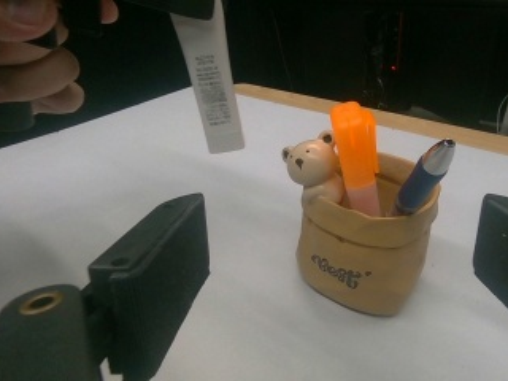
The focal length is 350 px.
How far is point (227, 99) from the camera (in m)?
0.18
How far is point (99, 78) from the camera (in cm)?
96.5
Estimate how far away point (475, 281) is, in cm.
23.0
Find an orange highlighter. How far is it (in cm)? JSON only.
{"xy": [357, 156], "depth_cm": 16.6}
